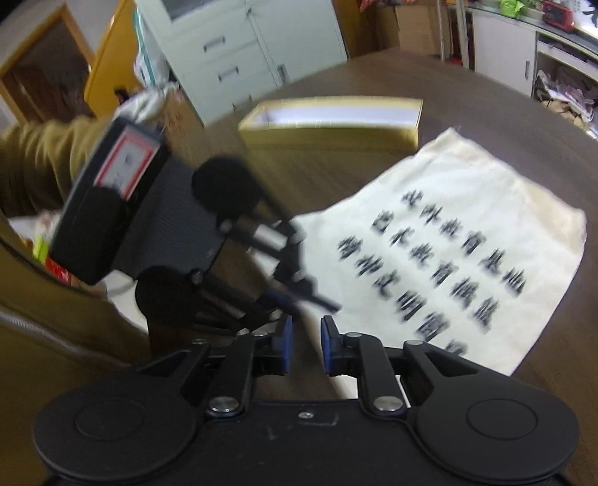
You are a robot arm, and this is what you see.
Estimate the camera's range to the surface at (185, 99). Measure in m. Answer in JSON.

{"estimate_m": 1.125}

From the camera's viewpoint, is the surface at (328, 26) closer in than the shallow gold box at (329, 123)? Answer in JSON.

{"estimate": false}

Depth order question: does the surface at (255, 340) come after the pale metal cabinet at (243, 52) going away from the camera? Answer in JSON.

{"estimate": false}

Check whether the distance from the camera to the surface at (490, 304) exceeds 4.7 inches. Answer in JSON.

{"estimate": true}

